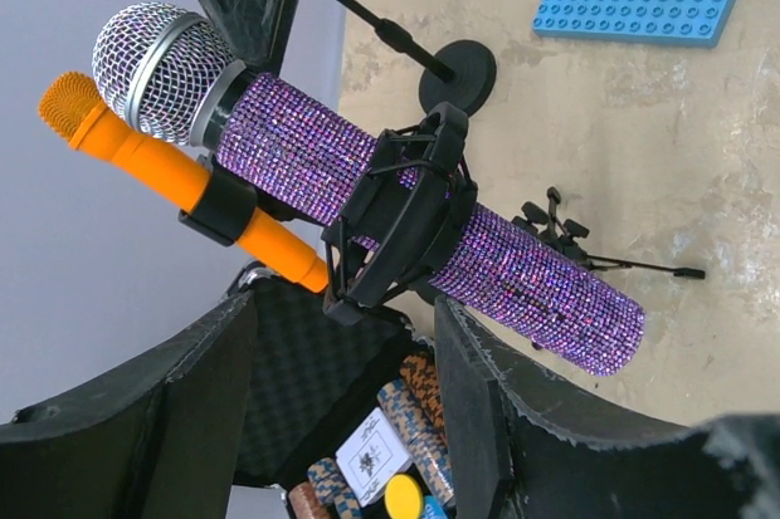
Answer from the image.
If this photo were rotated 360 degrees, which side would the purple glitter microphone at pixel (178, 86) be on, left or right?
Left.
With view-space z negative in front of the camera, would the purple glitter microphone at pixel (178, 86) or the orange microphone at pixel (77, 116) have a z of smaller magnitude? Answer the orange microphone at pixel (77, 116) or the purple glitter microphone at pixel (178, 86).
The purple glitter microphone.
